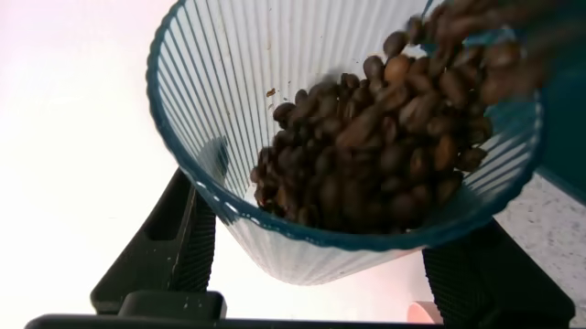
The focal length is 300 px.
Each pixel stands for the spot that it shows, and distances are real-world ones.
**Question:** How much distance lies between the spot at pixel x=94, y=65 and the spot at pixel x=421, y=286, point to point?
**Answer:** Taking depth into account, the spot at pixel x=94, y=65 and the spot at pixel x=421, y=286 are 544 mm apart.

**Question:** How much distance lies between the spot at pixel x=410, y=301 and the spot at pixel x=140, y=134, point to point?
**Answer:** Taking depth into account, the spot at pixel x=410, y=301 and the spot at pixel x=140, y=134 are 454 mm apart.

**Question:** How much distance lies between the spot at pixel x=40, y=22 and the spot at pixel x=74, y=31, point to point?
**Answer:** Taking depth into account, the spot at pixel x=40, y=22 and the spot at pixel x=74, y=31 are 43 mm apart.

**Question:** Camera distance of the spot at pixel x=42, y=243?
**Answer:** The distance between the lens and the spot at pixel x=42, y=243 is 417 mm.

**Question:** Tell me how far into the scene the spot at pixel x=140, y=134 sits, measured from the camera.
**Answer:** The spot at pixel x=140, y=134 sits 398 mm from the camera.

